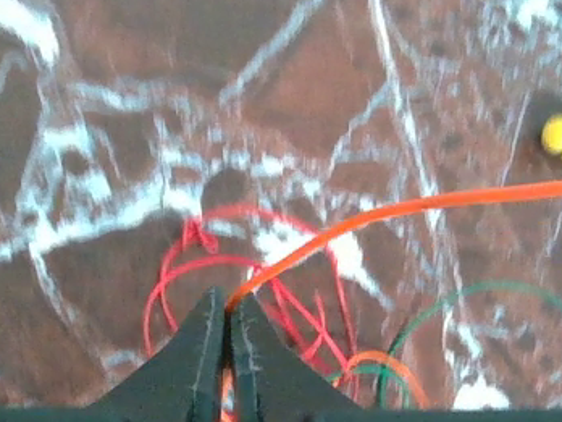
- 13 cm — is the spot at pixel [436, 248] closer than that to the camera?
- no
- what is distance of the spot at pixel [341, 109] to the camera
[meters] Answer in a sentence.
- From where the picture was taken, the spot at pixel [341, 109] is about 0.320 m away.
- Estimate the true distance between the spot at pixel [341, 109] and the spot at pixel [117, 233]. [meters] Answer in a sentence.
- The estimated distance from the spot at pixel [117, 233] to the spot at pixel [341, 109] is 0.130 m.
